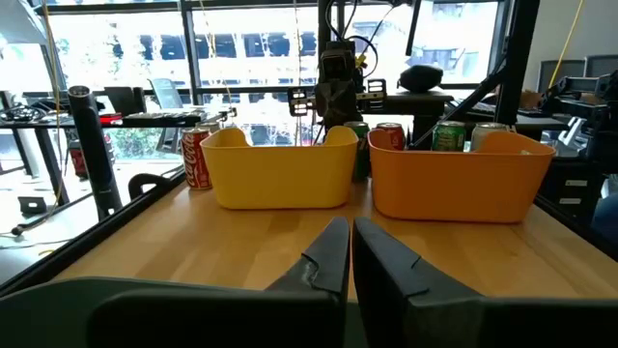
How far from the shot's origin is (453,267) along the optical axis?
1.264 ft

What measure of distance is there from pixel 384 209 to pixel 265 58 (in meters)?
3.209

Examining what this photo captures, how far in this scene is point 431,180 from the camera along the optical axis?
0.475 meters

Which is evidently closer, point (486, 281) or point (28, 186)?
point (486, 281)

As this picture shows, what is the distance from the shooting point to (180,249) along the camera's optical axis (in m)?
0.441

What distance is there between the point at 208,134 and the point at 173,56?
3.355m

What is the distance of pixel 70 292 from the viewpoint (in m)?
0.181

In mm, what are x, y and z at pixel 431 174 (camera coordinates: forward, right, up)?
(471, 180, 3)

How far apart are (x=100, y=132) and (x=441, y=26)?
3054 mm

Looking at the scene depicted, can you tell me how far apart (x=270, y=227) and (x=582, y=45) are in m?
2.550

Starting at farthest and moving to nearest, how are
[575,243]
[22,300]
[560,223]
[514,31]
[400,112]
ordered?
[400,112] → [514,31] → [560,223] → [575,243] → [22,300]

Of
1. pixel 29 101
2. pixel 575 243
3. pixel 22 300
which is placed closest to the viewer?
pixel 22 300

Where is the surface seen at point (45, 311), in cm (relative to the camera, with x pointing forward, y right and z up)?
(17.9, -15.4, -7.8)

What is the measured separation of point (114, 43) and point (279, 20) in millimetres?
1862

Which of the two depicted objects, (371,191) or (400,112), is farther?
(400,112)

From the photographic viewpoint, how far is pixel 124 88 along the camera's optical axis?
248.5cm

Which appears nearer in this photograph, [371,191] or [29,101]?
[371,191]

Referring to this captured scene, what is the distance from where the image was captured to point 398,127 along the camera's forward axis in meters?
0.655

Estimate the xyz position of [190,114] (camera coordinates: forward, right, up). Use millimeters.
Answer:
(2361, -917, 470)

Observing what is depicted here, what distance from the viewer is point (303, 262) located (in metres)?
0.070

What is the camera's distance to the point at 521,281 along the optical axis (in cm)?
35.7

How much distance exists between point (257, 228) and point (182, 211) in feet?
0.540

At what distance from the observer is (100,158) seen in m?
2.024
